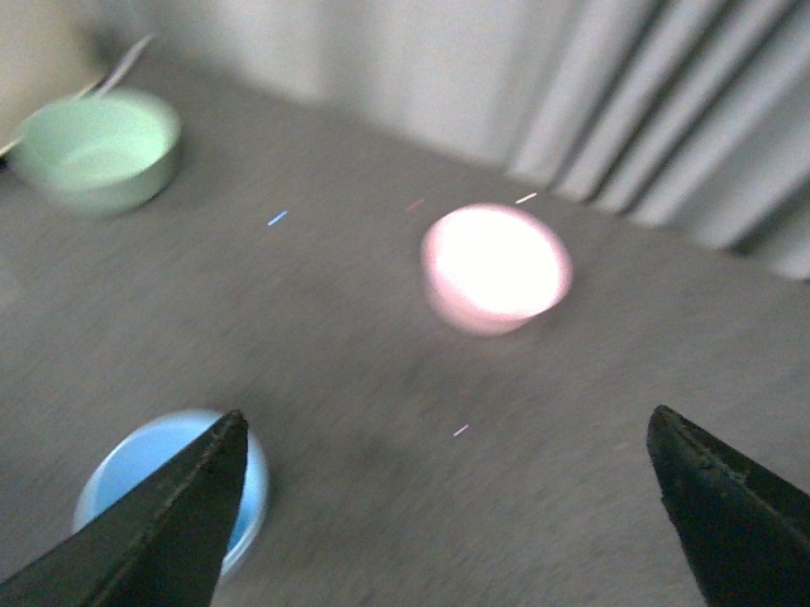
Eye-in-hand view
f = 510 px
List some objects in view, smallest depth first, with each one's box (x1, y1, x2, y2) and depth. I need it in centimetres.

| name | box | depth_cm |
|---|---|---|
| blue bowl | [73, 410, 270, 575] | 25.4 |
| white curtain | [84, 0, 810, 279] | 46.1 |
| pink bowl | [421, 204, 572, 335] | 47.5 |
| green bowl | [9, 90, 181, 216] | 47.5 |

